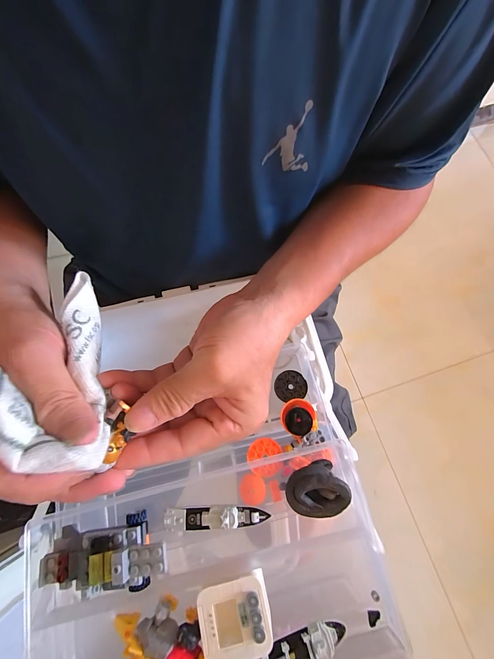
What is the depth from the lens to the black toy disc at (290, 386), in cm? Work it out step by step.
Opposite edges: (273, 386), (307, 386)
Real size across the view ≈ 3.3 cm
Size in pixels = 307 - 273 = 34 px
Focal length ≈ 280 px
Depth = focal length * real size / size in pixels = 280 * 3.3 / 34 = 27.2 cm
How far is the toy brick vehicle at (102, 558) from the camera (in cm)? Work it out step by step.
Opposite edges: (39, 571), (165, 546)
Real size across the view ≈ 8.5 cm
Size in pixels = sqrt((165 - 39)^2 + (571 - 546)^2) = 128 px
Depth = focal length * real size / size in pixels = 280 * 8.5 / 128 = 18.6 cm
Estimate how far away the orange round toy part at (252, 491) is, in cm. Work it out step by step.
Opposite edges: (252, 473), (252, 505)
Real size across the view ≈ 2.8 cm
Size in pixels = 505 - 473 = 32 px
Depth = focal length * real size / size in pixels = 280 * 2.8 / 32 = 24.5 cm
